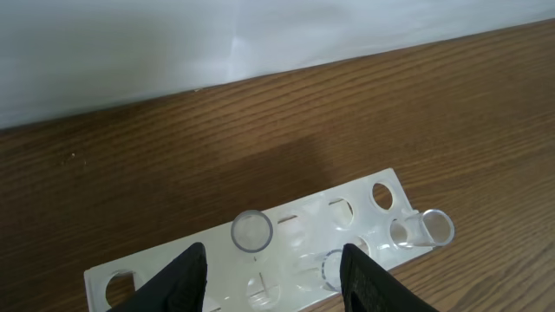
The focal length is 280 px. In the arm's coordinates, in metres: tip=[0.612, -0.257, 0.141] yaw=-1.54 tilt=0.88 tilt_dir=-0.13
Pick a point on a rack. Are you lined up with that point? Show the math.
Rack: at (218, 251)
Where the gripper would land, going straight down: (253, 265)
Offset right in the picture ≈ -0.019 m
Offset up in the picture ≈ 0.006 m
Picture right, in the arm's axes = (cos(yaw), sin(yaw)) = (cos(-1.54), sin(-1.54)) = (0.031, -1.000)
Picture up, in the arm's axes = (-sin(yaw), cos(yaw)) = (1.000, 0.031)
Move = offset right × picture right + offset up × picture up = -0.019 × (0.031, -1.000) + 0.006 × (1.000, 0.031) = (0.005, 0.019) m
Target = tip + move = (0.612, -0.257) + (0.005, 0.019) = (0.617, -0.238) m
Length of the move = √(0.005² + 0.019²) = 0.01965 m
Lined up (within 0.02 m)? 0.01965 < 0.02, so yes
